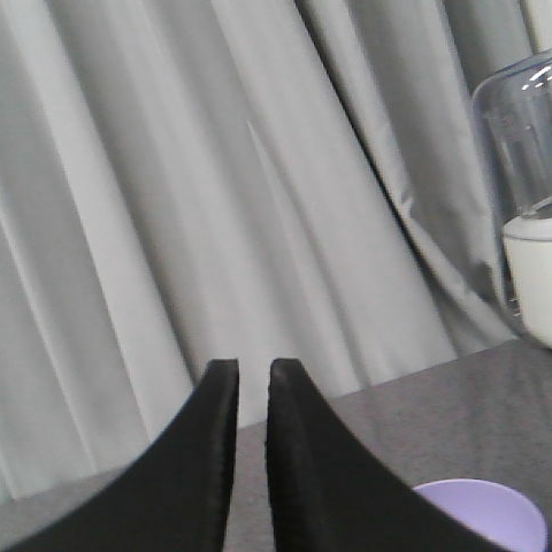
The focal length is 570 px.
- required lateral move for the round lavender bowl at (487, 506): right
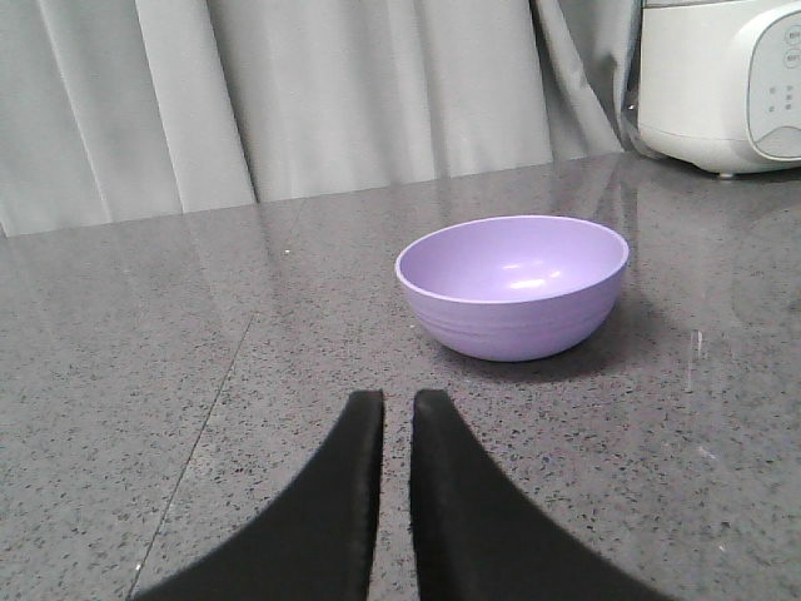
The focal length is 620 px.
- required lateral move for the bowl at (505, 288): right
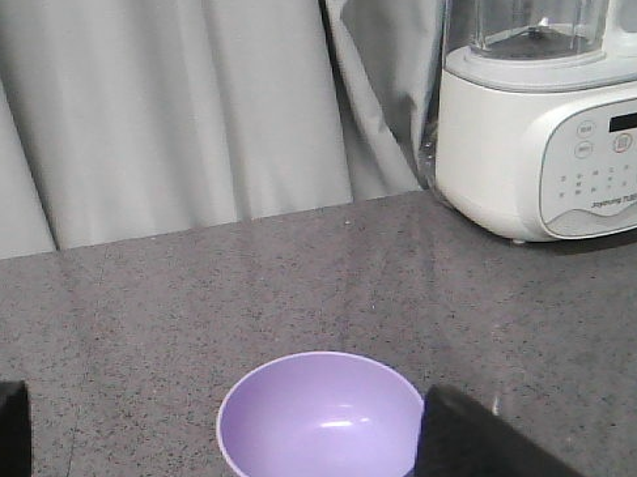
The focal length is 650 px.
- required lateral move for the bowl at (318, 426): right
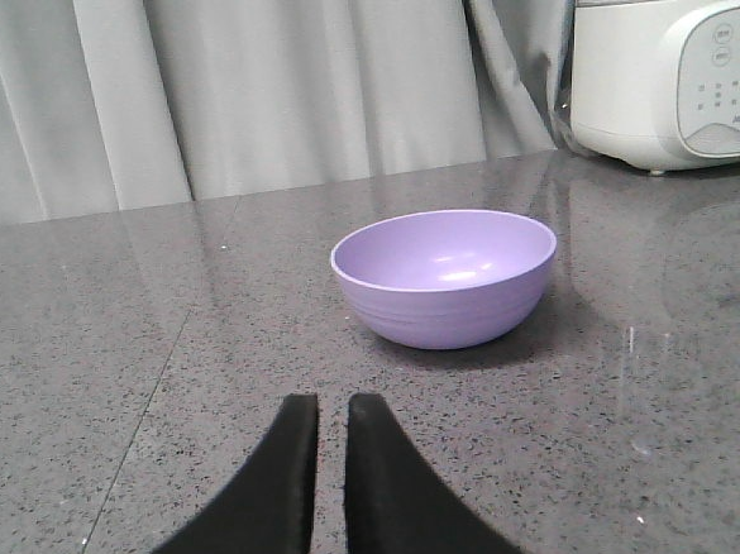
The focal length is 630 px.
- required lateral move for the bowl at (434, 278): right
